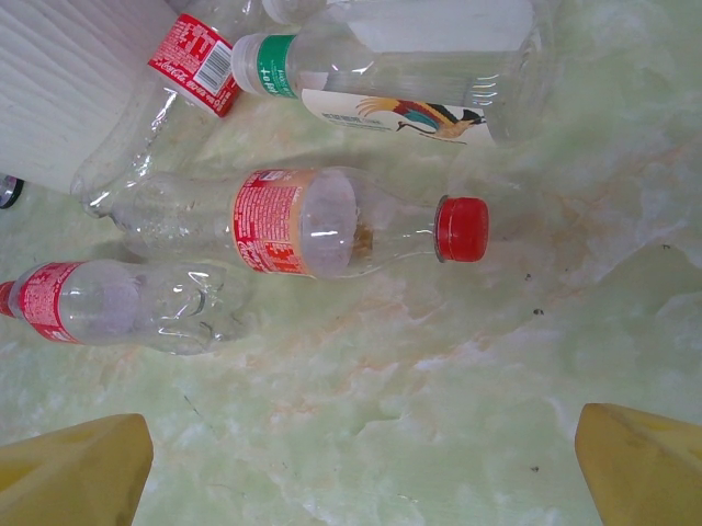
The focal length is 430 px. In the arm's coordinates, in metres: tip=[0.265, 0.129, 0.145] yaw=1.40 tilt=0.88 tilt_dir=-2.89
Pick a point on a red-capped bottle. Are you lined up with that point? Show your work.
Red-capped bottle: pixel (329, 225)
Going straight down, the gripper lands at: (486, 420)
Gap right in the image ~ -0.052 m
Gap up in the image ~ 0.092 m
Image right, in the arm's axes = (cos(yaw), sin(yaw)) = (cos(1.40), sin(1.40)) = (0.170, 0.985)
Image up, in the arm's axes = (-sin(yaw), cos(yaw)) = (-0.985, 0.170)
Move = gap right * image right + gap up * image up = -0.052 * (0.170, 0.985) + 0.092 * (-0.985, 0.170) = (-0.099, -0.036) m
New position = tip + move = (0.265, 0.129) + (-0.099, -0.036) = (0.166, 0.093) m
Distance to move = sqrt((-0.099)**2 + (-0.036)**2) = 0.105 m
Lined up (within 0.02 m)? 0.105 >= 0.02, so no
